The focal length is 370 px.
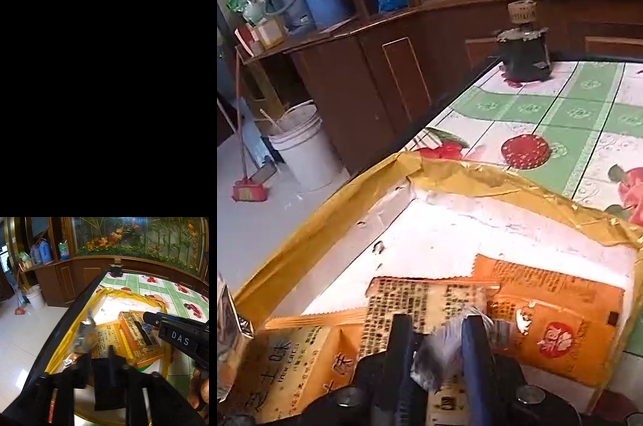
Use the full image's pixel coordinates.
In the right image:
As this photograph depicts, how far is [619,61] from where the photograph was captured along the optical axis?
381 mm

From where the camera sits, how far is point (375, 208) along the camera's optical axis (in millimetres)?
256

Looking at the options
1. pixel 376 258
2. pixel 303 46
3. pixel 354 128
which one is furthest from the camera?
pixel 354 128

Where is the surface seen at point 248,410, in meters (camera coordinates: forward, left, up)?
(0.144, 0.088, -0.094)

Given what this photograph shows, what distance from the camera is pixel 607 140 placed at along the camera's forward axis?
0.921ft

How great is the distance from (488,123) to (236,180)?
246.5cm

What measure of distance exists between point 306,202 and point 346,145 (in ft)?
1.26

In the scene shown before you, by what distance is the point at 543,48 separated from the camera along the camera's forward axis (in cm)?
37.7

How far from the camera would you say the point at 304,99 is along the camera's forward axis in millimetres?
1873

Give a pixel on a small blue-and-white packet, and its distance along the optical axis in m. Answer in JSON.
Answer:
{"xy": [440, 355], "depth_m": 0.116}

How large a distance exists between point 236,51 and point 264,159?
80.7cm

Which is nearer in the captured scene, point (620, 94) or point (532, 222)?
point (532, 222)

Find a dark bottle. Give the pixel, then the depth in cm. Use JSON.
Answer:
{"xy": [521, 52], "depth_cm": 38.1}

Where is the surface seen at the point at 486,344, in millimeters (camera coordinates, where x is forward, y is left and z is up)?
(101, -16, -38)

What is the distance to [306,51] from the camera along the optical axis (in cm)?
133.2

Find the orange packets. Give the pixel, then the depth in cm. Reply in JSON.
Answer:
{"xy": [554, 315], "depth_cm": 16.2}

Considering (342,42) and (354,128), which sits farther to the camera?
(354,128)

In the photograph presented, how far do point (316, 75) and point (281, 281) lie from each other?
139.5cm

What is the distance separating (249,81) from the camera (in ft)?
6.01

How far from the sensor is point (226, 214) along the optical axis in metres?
2.02
